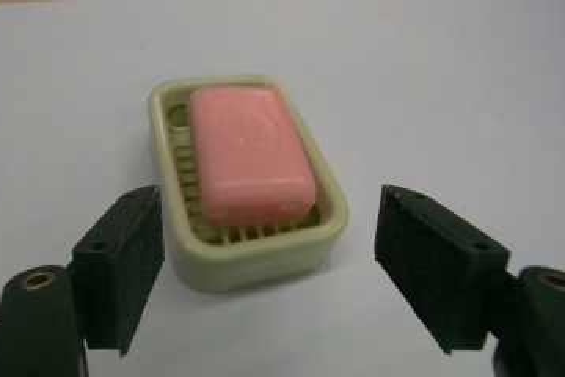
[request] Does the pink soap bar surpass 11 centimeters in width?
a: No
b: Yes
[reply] a
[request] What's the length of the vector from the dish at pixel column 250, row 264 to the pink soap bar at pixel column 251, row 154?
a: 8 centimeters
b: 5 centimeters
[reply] b
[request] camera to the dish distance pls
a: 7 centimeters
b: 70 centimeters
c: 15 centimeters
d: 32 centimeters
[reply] c
